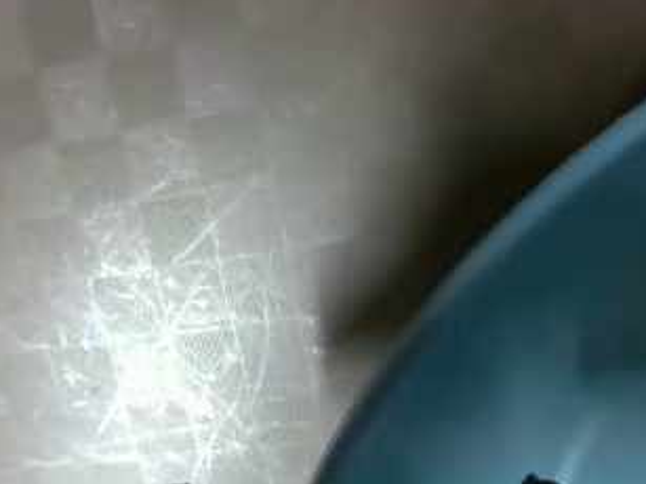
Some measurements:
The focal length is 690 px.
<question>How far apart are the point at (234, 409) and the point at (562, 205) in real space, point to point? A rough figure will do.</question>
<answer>~7 centimetres</answer>
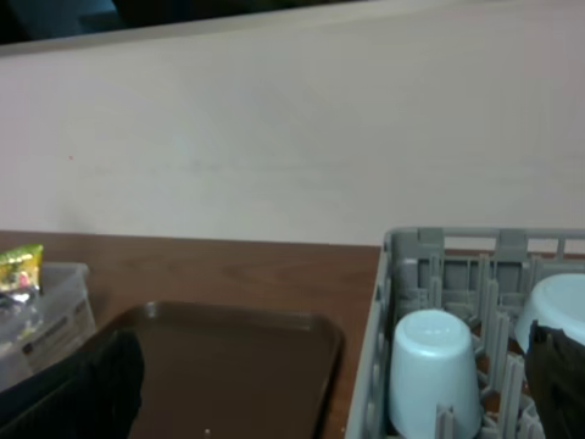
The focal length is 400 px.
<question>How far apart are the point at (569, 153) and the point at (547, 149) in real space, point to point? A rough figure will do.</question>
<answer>~3 centimetres</answer>
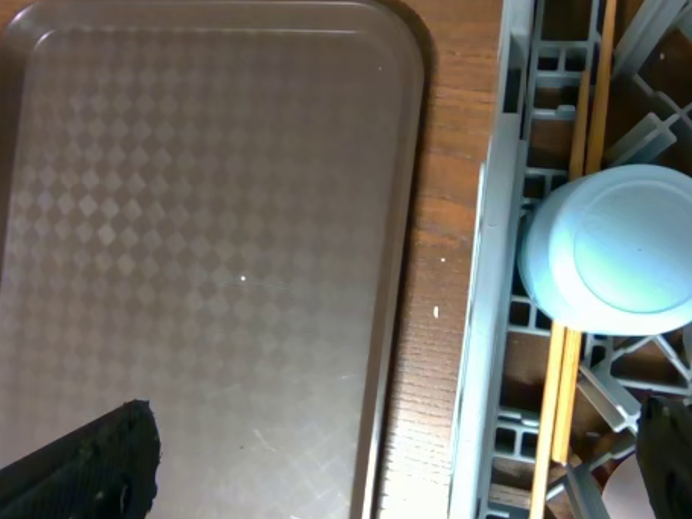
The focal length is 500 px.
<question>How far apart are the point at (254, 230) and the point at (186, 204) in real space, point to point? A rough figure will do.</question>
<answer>~5 centimetres</answer>
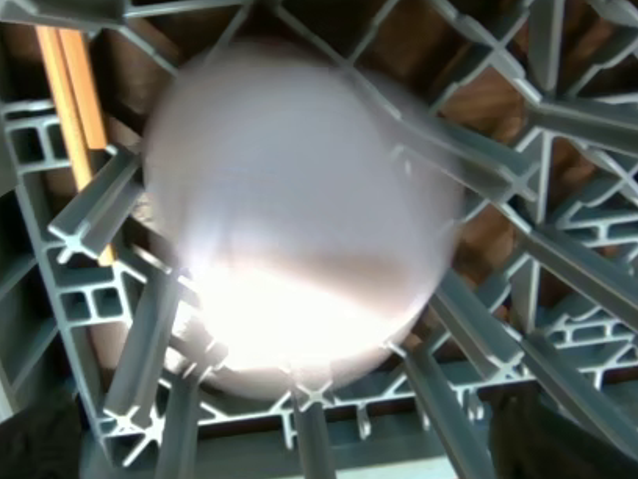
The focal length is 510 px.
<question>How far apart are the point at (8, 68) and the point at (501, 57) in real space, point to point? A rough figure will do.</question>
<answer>~18 centimetres</answer>
